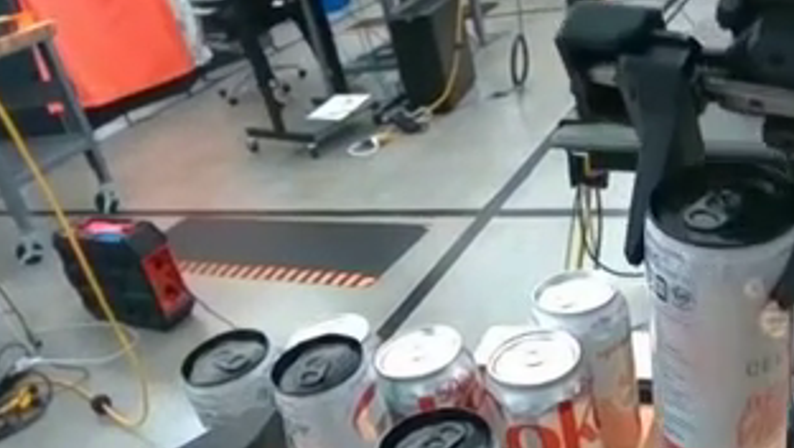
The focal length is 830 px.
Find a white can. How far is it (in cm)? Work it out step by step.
Pixel: (721, 357)
Edges: (651, 334), (791, 343)
Apparent span = √((791 − 651)² + (343 − 334)²) = 140 px
Actual span ≈ 5.1 cm
Depth = focal length × actual span ÷ apparent span = 830 × 5.1 ÷ 140 = 30.2 cm
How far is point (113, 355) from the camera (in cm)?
297.0
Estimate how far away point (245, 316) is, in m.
3.019
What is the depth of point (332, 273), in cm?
315.8
